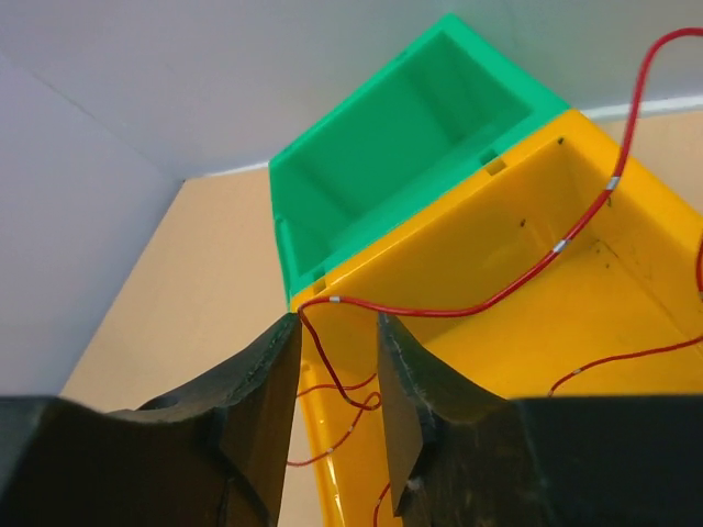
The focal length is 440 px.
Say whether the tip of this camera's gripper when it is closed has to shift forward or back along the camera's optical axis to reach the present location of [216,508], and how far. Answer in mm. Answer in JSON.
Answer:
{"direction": "back", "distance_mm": 82}

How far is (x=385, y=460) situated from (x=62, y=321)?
49.4cm

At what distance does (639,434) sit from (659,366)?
0.549 ft

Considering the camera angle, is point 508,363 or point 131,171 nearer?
point 508,363

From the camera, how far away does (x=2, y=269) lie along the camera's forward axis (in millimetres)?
488

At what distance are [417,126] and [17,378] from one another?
1.755 feet

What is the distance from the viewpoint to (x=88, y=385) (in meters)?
0.441

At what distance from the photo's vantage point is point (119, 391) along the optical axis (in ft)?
1.307

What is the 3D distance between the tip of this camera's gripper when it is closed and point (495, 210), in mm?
82

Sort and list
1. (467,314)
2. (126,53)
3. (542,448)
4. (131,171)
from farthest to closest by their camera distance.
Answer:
1. (131,171)
2. (126,53)
3. (467,314)
4. (542,448)

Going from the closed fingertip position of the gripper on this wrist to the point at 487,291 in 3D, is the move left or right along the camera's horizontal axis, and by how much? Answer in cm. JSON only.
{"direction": "right", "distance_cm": 7.2}

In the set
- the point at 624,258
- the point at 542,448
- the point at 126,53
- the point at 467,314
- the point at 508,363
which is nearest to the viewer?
the point at 542,448

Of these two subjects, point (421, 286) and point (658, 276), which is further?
point (421, 286)

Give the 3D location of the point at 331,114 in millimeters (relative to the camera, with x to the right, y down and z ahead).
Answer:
(-14, -93, 266)

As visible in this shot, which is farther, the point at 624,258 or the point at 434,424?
the point at 624,258

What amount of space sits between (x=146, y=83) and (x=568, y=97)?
37.8 cm

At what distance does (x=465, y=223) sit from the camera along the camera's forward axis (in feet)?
0.589

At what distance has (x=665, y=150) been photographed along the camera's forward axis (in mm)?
212

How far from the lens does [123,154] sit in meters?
0.578

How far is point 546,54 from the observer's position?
9.44 inches

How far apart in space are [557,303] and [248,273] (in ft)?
0.818

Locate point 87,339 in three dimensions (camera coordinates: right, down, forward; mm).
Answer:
(-341, 94, 551)

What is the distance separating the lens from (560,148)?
0.517 feet

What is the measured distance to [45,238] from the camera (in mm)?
516

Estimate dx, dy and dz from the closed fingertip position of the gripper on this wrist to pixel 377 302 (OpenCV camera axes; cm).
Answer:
(1.6, -0.2, 5.3)

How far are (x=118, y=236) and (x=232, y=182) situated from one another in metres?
0.216

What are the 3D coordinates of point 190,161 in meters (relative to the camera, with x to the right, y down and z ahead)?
(-0.206, -0.132, 0.547)
